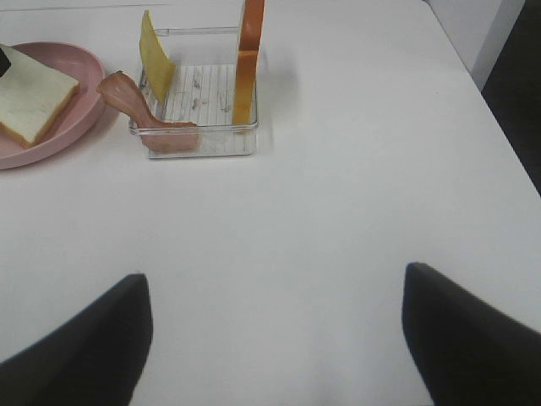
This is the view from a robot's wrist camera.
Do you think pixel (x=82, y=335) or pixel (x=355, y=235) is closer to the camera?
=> pixel (x=82, y=335)
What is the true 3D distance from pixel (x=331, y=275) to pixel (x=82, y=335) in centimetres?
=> about 30.7 cm
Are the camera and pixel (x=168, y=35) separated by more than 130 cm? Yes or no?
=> no
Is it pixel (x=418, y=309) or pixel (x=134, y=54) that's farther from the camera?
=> pixel (x=134, y=54)
